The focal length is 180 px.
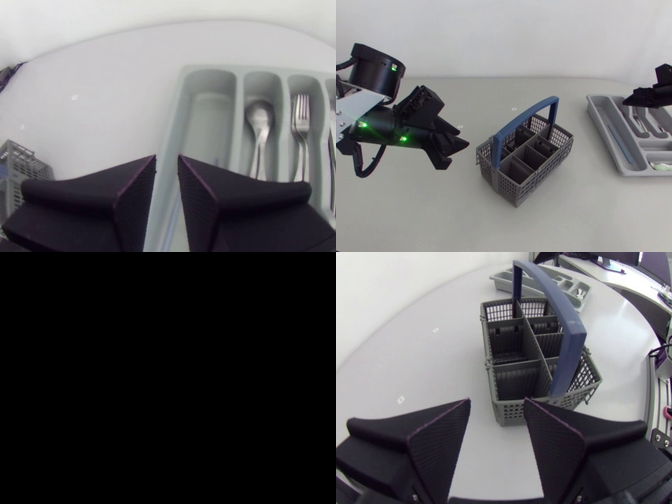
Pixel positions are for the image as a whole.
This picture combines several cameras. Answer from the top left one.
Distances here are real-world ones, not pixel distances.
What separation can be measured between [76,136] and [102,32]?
39.9cm

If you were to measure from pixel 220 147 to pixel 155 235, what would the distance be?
147mm

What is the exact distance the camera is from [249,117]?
0.243 m

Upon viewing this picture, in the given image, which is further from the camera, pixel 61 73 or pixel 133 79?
pixel 61 73

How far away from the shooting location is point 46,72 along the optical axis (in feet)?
1.821

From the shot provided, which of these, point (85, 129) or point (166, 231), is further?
point (85, 129)

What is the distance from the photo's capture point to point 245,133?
0.790ft

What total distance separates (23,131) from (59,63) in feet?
0.929

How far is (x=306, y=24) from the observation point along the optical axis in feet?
1.080

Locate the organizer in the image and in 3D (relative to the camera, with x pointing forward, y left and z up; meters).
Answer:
(199,129), at (0.268, -0.047, -0.005)

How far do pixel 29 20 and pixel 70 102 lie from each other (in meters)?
0.538

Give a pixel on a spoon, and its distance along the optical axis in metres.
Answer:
(258, 120), 0.231 metres

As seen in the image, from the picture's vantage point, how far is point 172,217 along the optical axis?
0.705 feet

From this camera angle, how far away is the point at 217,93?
11.10 inches

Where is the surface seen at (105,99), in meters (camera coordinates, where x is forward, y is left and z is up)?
(0.366, 0.134, 0.056)

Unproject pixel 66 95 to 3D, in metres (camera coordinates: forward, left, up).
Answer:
(0.424, 0.272, 0.076)

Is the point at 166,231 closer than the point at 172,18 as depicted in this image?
Yes

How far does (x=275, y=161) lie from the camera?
198 mm

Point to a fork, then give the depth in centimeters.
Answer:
(302,115), 21.1 centimeters

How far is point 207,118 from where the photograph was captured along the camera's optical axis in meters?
0.272
